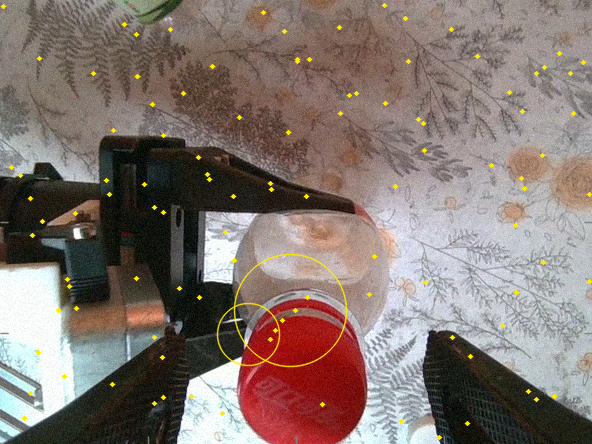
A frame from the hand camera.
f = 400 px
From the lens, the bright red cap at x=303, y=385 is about 9.2 cm away.
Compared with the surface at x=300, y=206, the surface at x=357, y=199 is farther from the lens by 16.8 cm.
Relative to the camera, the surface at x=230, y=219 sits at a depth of 34.0 cm.
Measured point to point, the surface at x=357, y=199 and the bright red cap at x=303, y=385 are 24.4 cm apart.
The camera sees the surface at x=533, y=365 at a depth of 31.6 cm.
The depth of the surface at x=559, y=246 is 30.6 cm.
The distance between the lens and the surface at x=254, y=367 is 9.2 cm.
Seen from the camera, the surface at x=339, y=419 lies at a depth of 9.2 cm.
